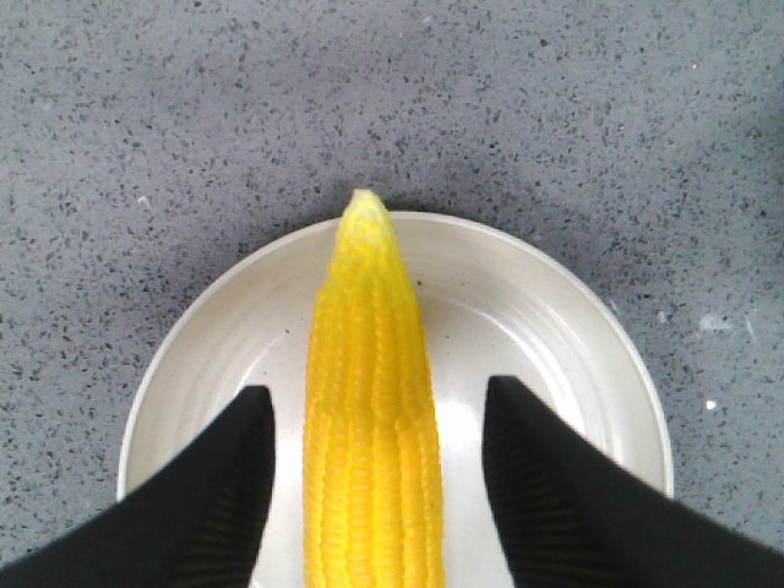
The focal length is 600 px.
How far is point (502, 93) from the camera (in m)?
0.254
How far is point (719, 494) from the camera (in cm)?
25.5
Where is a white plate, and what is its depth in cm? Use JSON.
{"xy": [505, 311], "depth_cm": 23.9}
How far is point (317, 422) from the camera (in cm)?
18.9
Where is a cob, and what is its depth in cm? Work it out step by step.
Position in the image: (371, 484)
Opposite edges: (307, 390), (430, 388)
Apparent span = √((430 − 307)² + (390 − 388)²) = 123 px
Real span ≈ 4.0 cm
Depth = focal length × real span ÷ apparent span = 600 × 4.0 ÷ 123 = 19.5 cm
